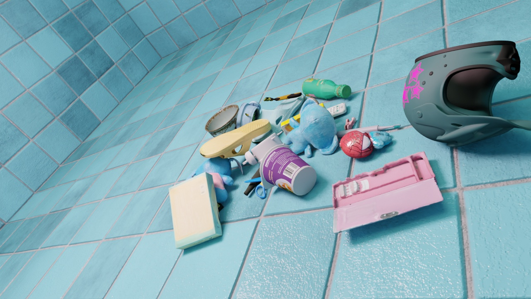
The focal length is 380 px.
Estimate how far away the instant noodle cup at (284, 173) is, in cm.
103.7
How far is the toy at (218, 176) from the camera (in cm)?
124.8
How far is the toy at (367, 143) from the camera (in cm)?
100.1
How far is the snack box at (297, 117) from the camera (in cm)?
121.2
